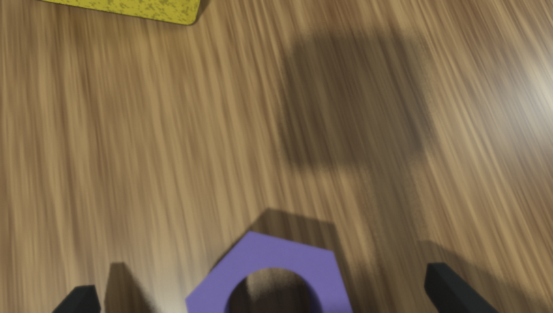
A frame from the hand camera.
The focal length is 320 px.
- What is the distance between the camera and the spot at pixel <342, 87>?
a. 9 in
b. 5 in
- b
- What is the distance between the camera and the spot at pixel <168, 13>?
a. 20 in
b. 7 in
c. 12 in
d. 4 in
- d
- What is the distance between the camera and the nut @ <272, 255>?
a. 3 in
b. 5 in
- a
